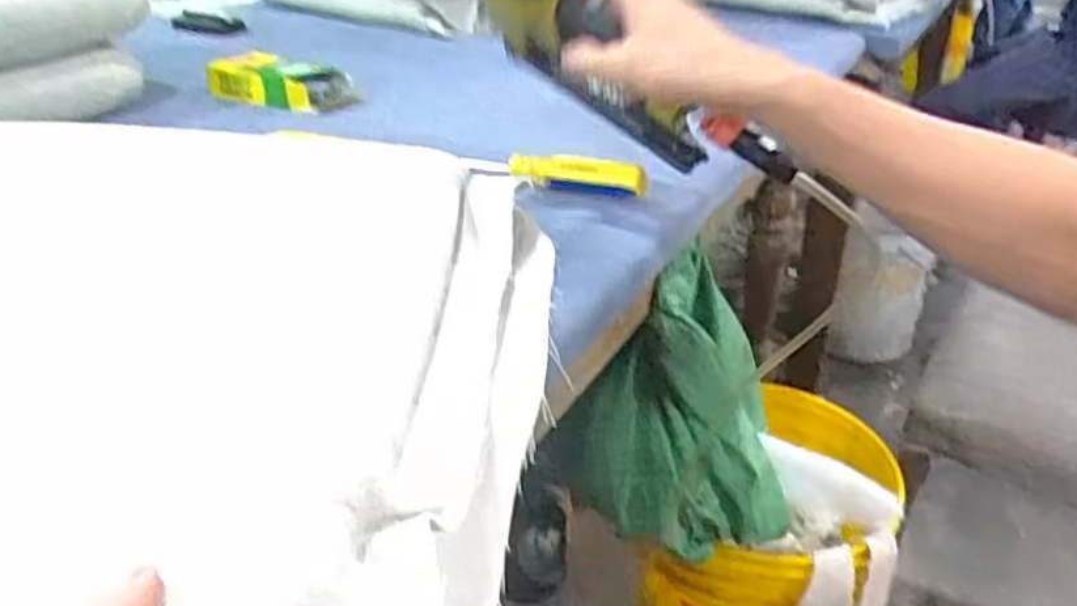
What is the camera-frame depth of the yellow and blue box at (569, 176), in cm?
62.4
